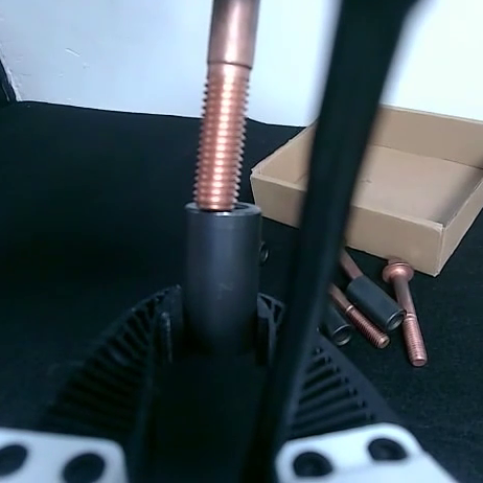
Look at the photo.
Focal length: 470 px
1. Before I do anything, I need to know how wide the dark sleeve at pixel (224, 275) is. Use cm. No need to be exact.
I'd put it at 2cm.
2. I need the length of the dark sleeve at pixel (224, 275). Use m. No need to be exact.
I'd say 0.04m.
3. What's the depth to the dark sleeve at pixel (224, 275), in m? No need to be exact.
0.12m, roughly.
